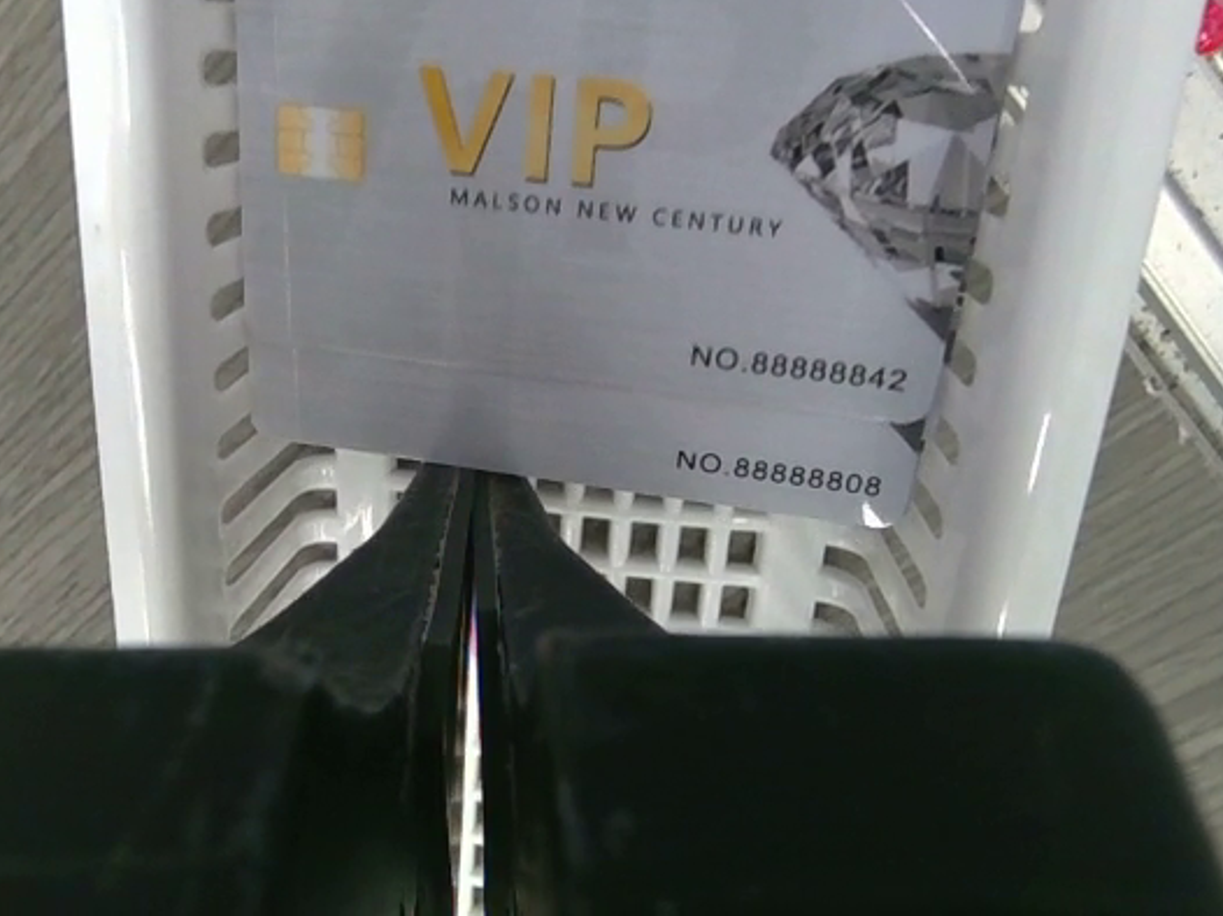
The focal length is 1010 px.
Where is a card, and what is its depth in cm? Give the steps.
Pixel: (617, 126)
Edge pixels: (243, 190), (974, 228)
Apparent span = √((974 - 243)² + (228 - 190)²) = 732 px
Actual span ≈ 8.2 cm
Depth = focal length · actual span / apparent span = 1010 · 8.2 / 732 = 11.3 cm
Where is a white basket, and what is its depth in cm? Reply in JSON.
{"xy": [240, 510], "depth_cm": 13.3}
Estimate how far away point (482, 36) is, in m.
0.107
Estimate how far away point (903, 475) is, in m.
0.118
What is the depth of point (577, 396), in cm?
11.9
